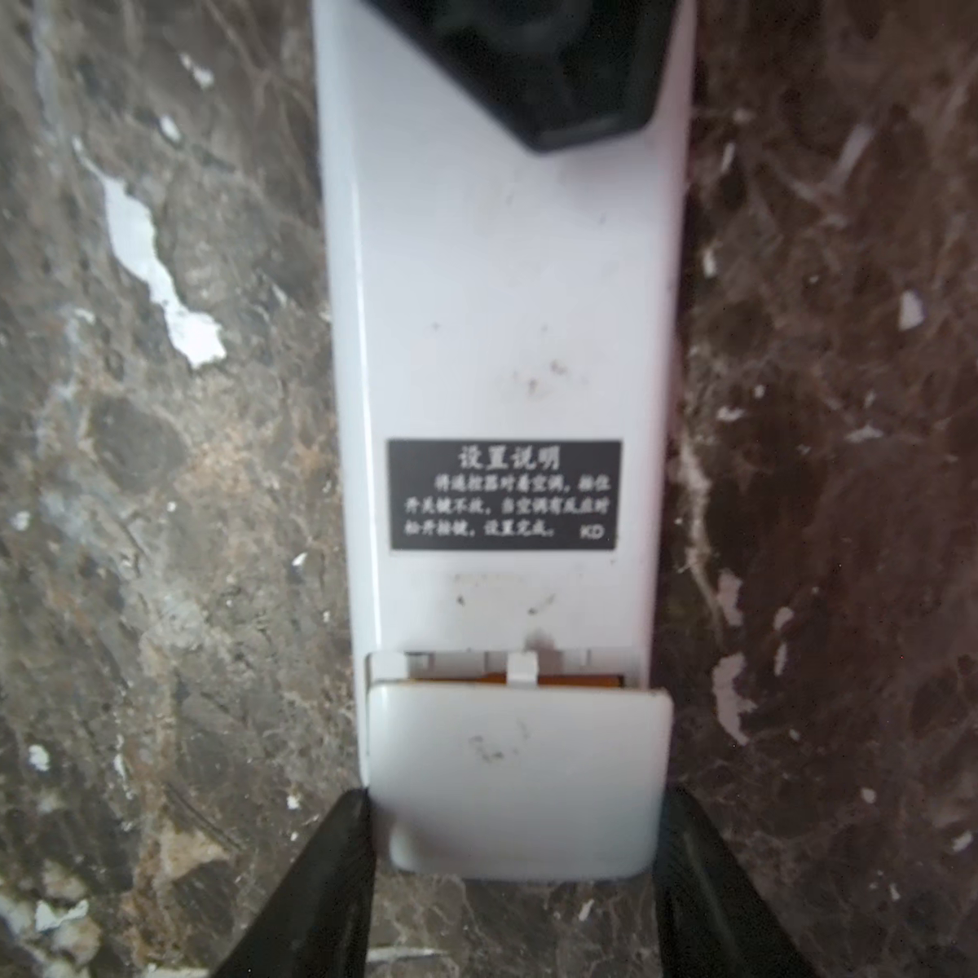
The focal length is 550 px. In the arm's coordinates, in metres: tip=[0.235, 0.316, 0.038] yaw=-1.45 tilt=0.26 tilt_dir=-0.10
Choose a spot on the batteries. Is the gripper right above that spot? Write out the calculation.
Batteries: at (477, 677)
Spot straight below the gripper: (501, 822)
Error right in the image ≈ -0.003 m
Error up in the image ≈ 0.023 m
Image right, in the arm's axes = (cos(yaw), sin(yaw)) = (cos(-1.45), sin(-1.45)) = (0.121, -0.993)
Image up, in the arm's axes = (-sin(yaw), cos(yaw)) = (0.993, 0.121)
Move = error right × image right + error up × image up = -0.003 × (0.121, -0.993) + 0.023 × (0.993, 0.121) = (0.022, 0.006) m
Goal = tip + move = (0.235, 0.316) + (0.022, 0.006) = (0.257, 0.322) m
Length of the move = √(0.022² + 0.006²) = 0.023 m
Lined up (within 0.02 m)? 0.023 ≥ 0.02, so no
